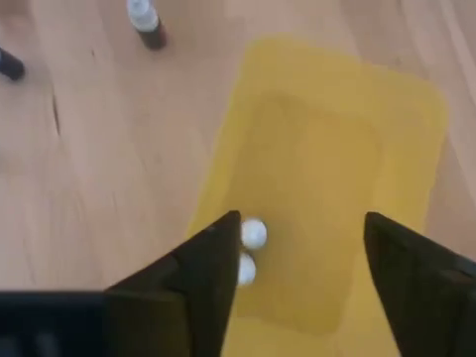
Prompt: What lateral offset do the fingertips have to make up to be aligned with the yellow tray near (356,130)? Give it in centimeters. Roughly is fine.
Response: 5 cm to the right

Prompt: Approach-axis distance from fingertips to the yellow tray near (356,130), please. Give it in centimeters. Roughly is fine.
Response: 15 cm

